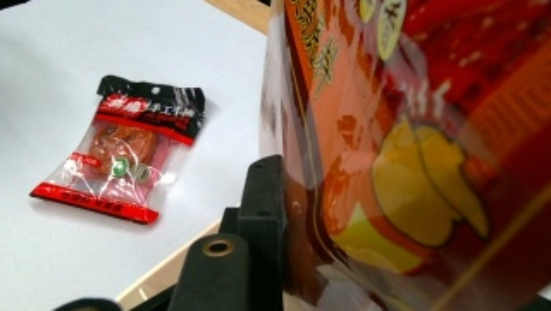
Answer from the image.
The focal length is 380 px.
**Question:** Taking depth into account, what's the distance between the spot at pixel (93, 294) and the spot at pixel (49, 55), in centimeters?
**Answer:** 32.4 centimeters

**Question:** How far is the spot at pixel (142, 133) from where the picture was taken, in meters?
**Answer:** 0.354 meters

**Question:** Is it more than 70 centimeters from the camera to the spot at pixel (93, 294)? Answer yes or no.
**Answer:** No

